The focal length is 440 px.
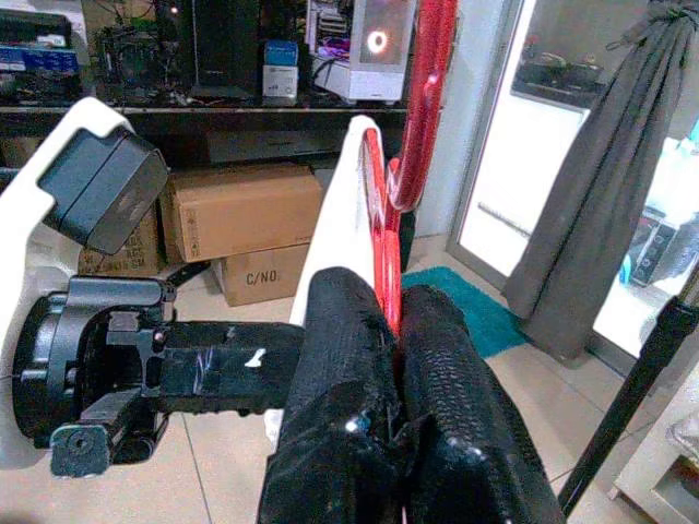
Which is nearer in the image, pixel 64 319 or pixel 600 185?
pixel 64 319

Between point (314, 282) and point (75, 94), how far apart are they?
125.5 cm

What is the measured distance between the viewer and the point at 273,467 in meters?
0.06

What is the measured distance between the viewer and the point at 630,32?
103.5 cm

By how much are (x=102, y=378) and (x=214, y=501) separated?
0.96 m

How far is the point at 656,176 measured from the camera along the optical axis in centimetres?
112.9

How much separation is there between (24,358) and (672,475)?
1.23 metres

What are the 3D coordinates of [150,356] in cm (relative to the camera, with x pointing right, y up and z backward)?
(-6.0, -3.0, -13.2)

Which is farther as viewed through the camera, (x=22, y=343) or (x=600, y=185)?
(x=600, y=185)

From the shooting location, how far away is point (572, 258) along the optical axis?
117.6 centimetres

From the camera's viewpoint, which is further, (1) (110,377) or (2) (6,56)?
(2) (6,56)

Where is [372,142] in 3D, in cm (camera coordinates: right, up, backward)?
(0.8, 3.7, -13.9)

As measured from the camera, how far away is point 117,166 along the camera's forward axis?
139mm

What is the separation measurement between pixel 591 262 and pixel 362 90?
79.9 cm

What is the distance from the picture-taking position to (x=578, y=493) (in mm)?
627

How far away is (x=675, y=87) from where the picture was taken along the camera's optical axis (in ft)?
3.25

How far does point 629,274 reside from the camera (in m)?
1.25
